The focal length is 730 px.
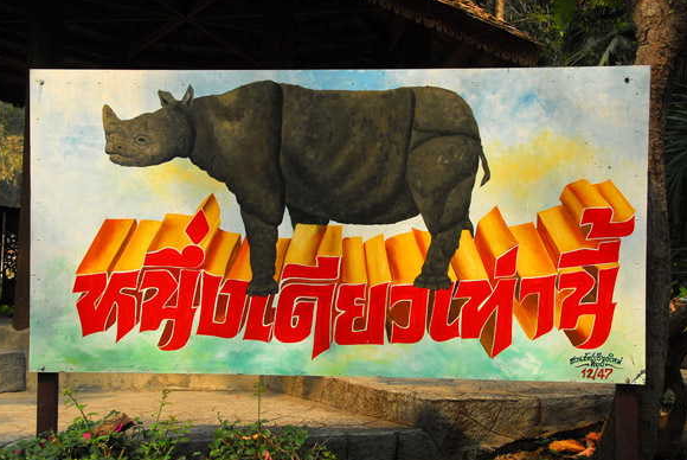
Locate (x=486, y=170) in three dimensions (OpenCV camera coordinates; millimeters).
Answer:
(636, -266, 3268)

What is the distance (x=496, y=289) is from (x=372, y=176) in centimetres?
77

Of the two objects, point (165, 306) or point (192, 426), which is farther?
point (192, 426)

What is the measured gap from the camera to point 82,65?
9.91 m

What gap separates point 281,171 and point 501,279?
1123mm

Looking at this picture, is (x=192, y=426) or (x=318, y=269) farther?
(x=192, y=426)

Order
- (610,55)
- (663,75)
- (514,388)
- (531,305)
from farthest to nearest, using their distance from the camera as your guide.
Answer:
(610,55), (514,388), (663,75), (531,305)

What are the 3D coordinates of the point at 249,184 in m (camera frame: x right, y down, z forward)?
(-0.44, -0.21, 3.39)

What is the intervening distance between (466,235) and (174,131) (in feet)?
4.63

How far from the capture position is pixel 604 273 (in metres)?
3.17

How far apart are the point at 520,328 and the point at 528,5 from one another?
1869 cm

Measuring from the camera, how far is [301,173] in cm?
345

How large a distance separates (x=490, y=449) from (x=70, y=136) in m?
3.09

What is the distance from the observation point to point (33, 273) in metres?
3.35

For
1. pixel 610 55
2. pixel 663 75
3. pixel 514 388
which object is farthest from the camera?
pixel 610 55

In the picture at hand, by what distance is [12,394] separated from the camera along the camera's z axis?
581 centimetres

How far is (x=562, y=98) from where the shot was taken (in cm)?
326

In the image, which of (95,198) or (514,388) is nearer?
(95,198)

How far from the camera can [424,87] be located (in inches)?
131

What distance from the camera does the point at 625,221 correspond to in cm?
318

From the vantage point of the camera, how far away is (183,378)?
232 inches

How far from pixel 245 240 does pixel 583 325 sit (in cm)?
153

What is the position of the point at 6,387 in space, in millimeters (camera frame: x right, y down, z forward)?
(-2703, 1259, 5883)
